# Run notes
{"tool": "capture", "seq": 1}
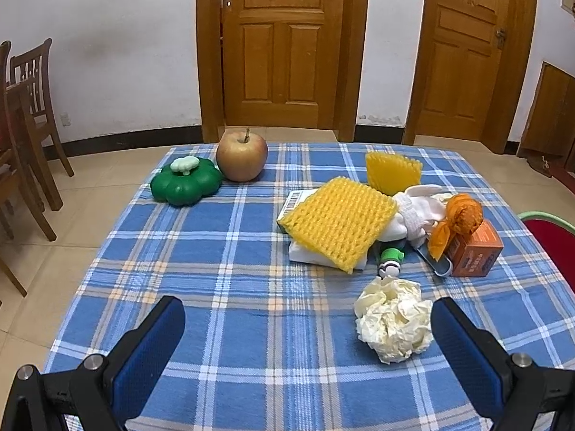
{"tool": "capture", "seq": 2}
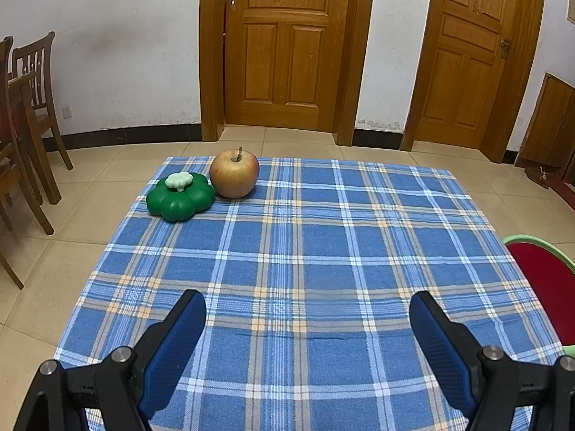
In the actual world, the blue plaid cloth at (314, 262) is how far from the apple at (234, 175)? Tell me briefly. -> roughly 15.5 cm
